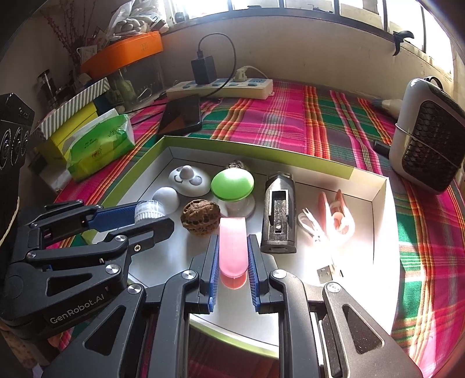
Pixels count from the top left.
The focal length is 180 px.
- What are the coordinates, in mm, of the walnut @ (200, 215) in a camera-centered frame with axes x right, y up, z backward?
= (-22, -15, -129)
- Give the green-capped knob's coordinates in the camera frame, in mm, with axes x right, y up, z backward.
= (2, 8, -136)
